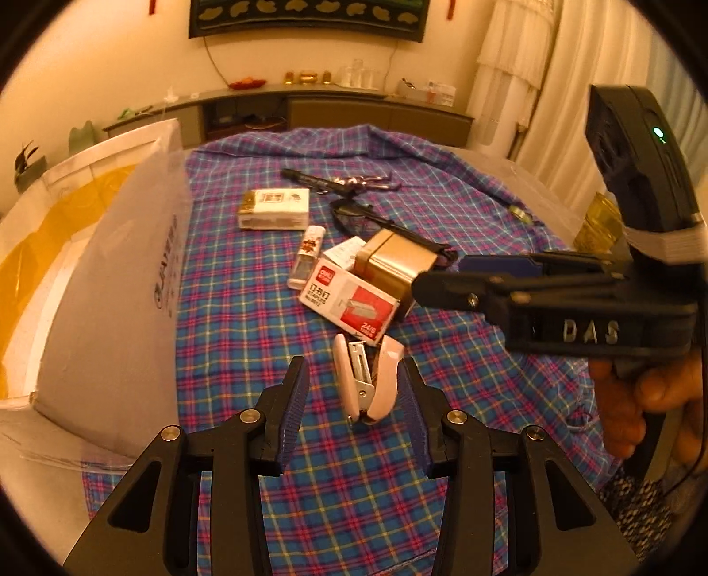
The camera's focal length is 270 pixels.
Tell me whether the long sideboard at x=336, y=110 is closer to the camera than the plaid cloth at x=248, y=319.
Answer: No.
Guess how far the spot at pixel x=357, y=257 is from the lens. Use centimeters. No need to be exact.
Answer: 20 centimeters.
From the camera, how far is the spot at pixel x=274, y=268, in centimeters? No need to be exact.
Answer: 24 centimeters.
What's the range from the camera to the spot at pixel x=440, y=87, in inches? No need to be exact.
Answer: 55 inches.
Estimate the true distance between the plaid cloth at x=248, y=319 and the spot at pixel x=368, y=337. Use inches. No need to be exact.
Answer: 4 inches.
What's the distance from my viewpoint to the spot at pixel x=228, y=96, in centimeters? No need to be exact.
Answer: 103 centimeters.
